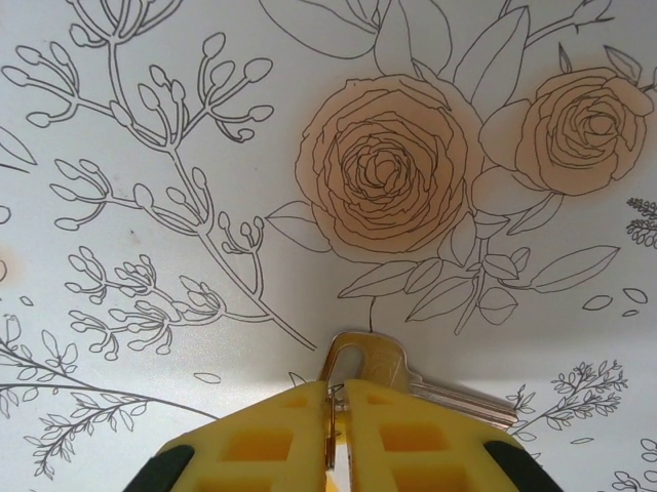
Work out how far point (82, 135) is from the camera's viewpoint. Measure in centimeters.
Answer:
8.6 centimeters
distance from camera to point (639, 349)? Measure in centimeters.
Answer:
9.8 centimeters
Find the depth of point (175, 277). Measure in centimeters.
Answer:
9.5 centimeters
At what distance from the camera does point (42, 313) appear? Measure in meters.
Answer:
0.099 meters
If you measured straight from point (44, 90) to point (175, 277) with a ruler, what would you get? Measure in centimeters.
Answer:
4.8 centimeters
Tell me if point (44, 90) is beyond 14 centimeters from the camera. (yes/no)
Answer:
No
